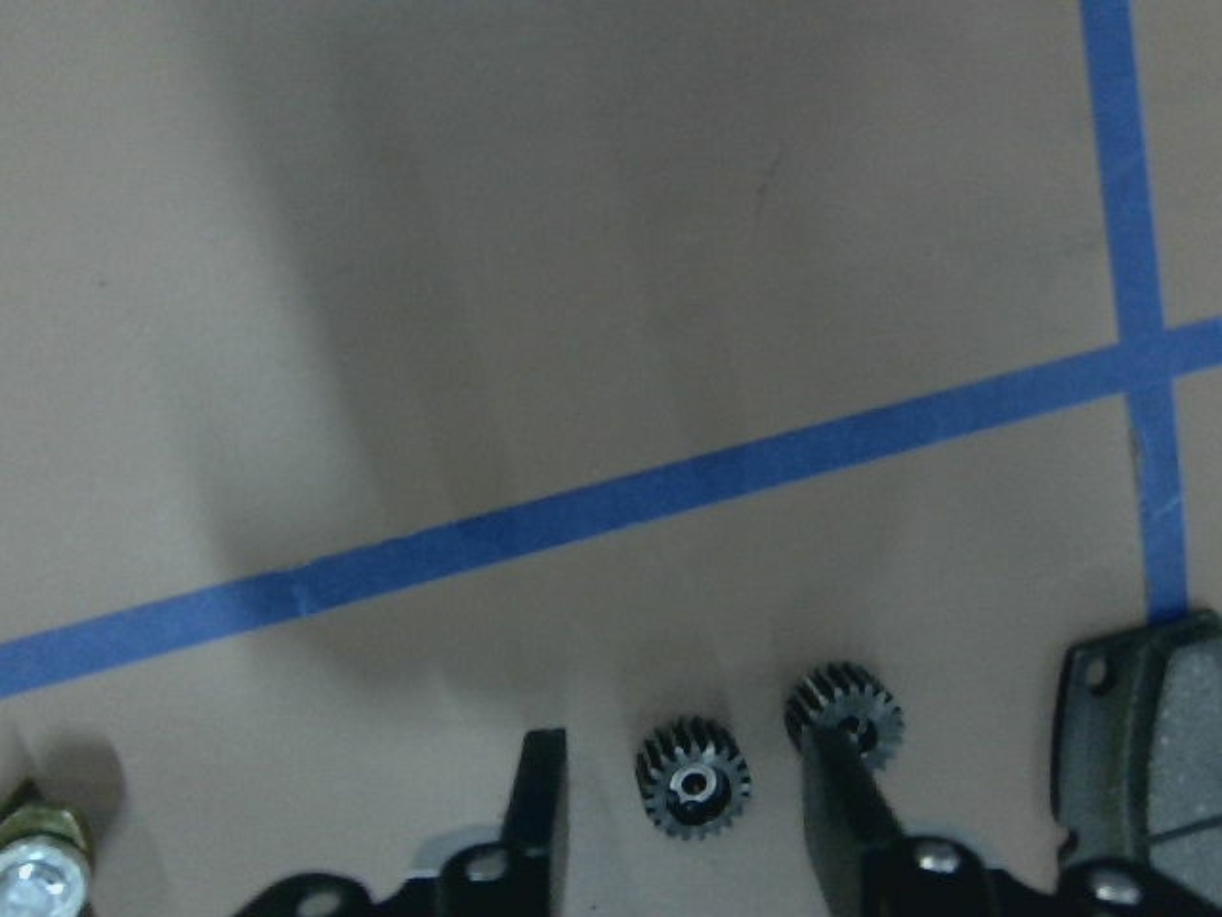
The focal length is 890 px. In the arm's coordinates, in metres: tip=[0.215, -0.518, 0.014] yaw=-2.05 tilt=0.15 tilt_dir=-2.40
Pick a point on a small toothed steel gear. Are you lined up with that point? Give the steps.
Small toothed steel gear: pixel (694, 778)
Where the gripper would land: (668, 740)
Error right in the picture ~ 0.006 m
Error up in the picture ~ -0.009 m
Picture right, in the arm's axes = (cos(yaw), sin(yaw)) = (cos(-2.05), sin(-2.05)) = (-0.461, -0.887)
Picture up, in the arm's axes = (-sin(yaw), cos(yaw)) = (0.887, -0.461)
Move = error right * picture right + error up * picture up = 0.006 * (-0.461, -0.887) + (-0.009) * (0.887, -0.461) = (-0.011, -0.001) m
Goal = tip + move = (0.215, -0.518) + (-0.011, -0.001) = (0.204, -0.519) m
Length of the move = sqrt((-0.011)**2 + (-0.001)**2) = 0.011 m
Lined up (within 0.02 m)? 0.011 < 0.02, so yes
